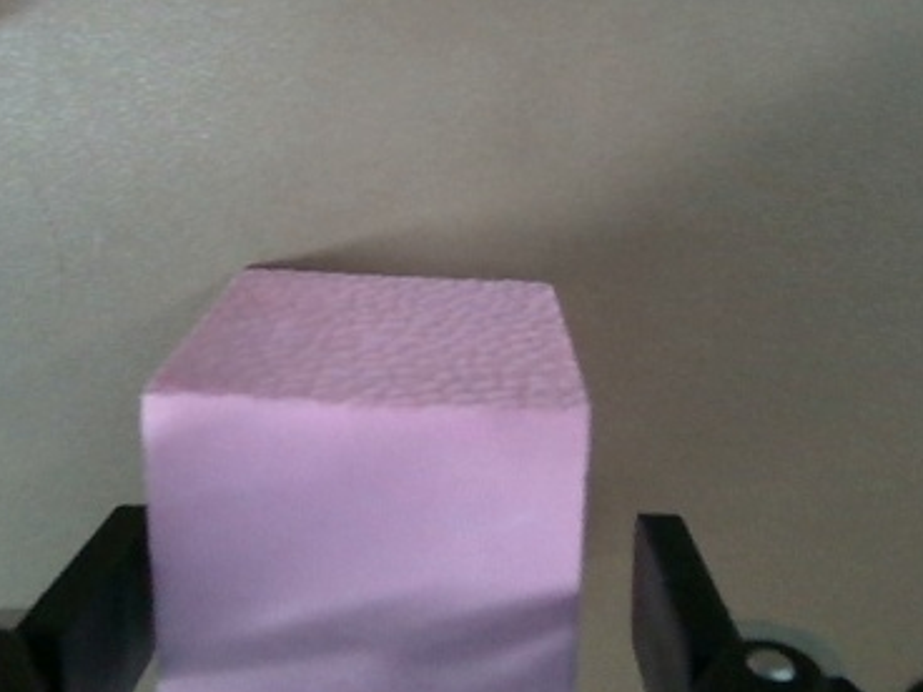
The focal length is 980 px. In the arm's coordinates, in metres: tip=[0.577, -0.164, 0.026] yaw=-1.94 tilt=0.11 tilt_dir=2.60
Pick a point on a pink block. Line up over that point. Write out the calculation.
Pink block: pixel (364, 442)
Going straight down, the gripper lands at: (398, 576)
Offset right in the image ≈ -0.001 m
Offset up in the image ≈ 0.037 m
Image right, in the arm's axes = (cos(yaw), sin(yaw)) = (cos(-1.94), sin(-1.94)) = (-0.361, -0.933)
Image up, in the arm's axes = (-sin(yaw), cos(yaw)) = (0.933, -0.361)
Move = offset right * image right + offset up * image up = -0.001 * (-0.361, -0.933) + 0.037 * (0.933, -0.361) = (0.035, -0.012) m
Target = tip + move = (0.577, -0.164) + (0.035, -0.012) = (0.612, -0.176) m
Length of the move = sqrt(0.035^2 + (-0.012)^2) = 0.037 m
Lined up before moving (within 0.02 m)? 0.037 >= 0.02, so no
